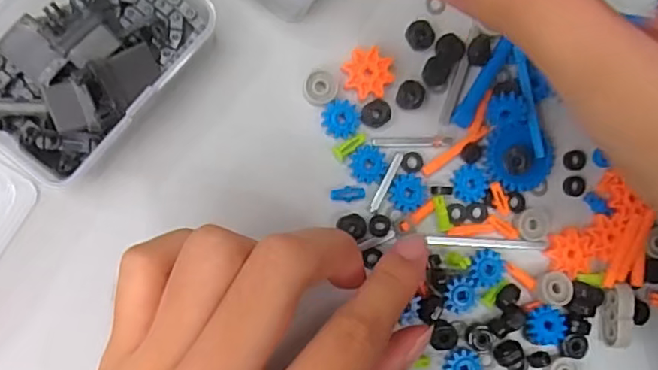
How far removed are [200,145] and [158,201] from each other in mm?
24

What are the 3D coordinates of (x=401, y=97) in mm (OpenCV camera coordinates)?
(27, -32, 213)

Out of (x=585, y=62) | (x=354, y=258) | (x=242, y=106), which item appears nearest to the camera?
(x=585, y=62)

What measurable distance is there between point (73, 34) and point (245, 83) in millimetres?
57

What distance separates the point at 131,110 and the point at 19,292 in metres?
0.078

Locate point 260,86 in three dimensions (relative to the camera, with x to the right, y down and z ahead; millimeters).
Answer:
(-24, -35, 207)

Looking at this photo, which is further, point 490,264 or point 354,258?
point 490,264

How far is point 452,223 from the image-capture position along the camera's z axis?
0.215 meters

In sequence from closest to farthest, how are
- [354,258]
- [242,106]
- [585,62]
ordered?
[585,62]
[354,258]
[242,106]

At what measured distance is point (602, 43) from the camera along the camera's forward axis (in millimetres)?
122

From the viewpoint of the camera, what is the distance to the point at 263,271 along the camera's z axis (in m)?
0.148

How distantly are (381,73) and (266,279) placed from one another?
95 millimetres

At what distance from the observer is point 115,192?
19.8 cm

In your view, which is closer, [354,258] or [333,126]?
[354,258]

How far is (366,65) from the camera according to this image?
0.681ft

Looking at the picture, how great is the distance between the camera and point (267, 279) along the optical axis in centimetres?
14.7

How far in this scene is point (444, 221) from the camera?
213 mm

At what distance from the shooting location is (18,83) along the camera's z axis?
0.598ft

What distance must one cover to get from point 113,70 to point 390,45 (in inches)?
3.81

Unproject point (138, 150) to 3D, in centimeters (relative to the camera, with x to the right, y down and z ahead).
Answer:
(-6.5, -1.2, 19.8)

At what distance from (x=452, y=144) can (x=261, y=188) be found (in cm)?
7.2

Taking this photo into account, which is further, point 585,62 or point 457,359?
point 457,359

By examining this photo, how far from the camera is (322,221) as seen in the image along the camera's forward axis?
20.8 centimetres
